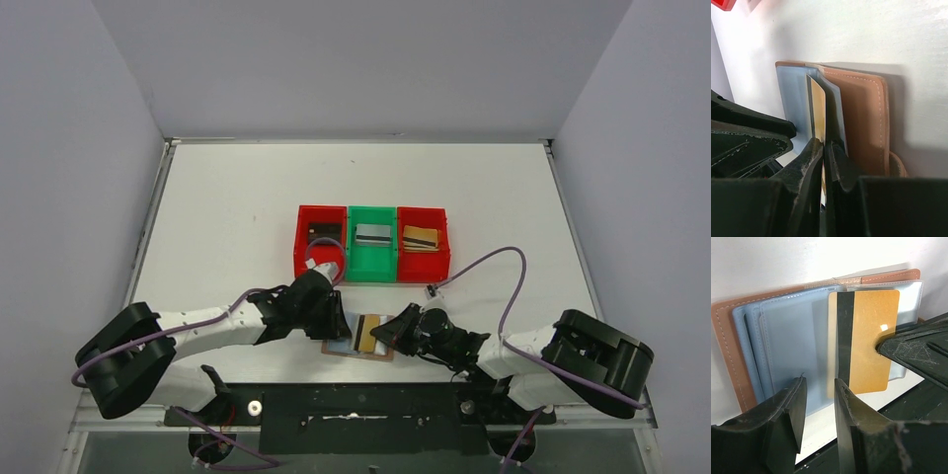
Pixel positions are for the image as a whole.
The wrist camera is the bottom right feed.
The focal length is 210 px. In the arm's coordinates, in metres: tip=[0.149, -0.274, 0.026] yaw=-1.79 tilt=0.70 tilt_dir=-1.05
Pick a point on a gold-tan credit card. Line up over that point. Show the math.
Gold-tan credit card: at (870, 336)
Spot straight below the gripper: (808, 372)
Offset right in the picture ~ 0.046 m
Offset up in the picture ~ 0.025 m
Picture right, in the arm's axes = (cos(yaw), sin(yaw)) = (cos(-1.79), sin(-1.79)) = (-0.217, -0.976)
Picture up, in the arm's axes = (-sin(yaw), cos(yaw)) = (0.976, -0.217)
Move = offset right * picture right + offset up * picture up = 0.046 * (-0.217, -0.976) + 0.025 * (0.976, -0.217) = (0.014, -0.050) m
Target = tip + move = (0.149, -0.274) + (0.014, -0.050) = (0.163, -0.324) m
Length of the move = sqrt(0.014**2 + (-0.050)**2) = 0.052 m
Lined up already (within 0.02 m)? 0.052 >= 0.02, so no
